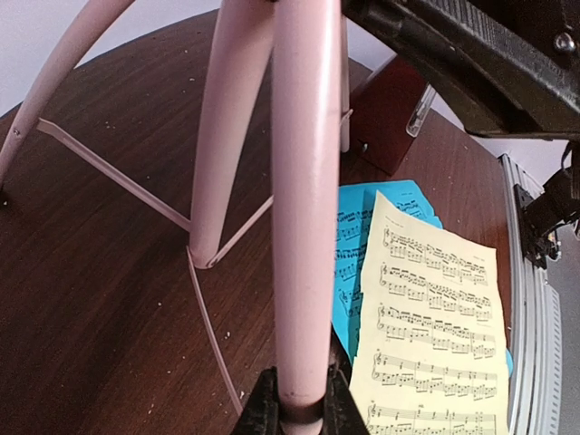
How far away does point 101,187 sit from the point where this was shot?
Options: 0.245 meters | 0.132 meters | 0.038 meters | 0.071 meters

0.245 meters

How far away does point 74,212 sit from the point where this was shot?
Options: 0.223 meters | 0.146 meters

0.223 meters

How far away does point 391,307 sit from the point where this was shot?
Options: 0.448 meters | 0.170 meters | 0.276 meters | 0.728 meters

0.276 meters

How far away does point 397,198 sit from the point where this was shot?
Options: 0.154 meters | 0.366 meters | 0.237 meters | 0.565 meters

0.366 meters

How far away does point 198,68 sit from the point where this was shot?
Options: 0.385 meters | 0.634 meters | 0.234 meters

0.385 meters

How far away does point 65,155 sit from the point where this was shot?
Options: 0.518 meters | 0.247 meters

0.247 meters

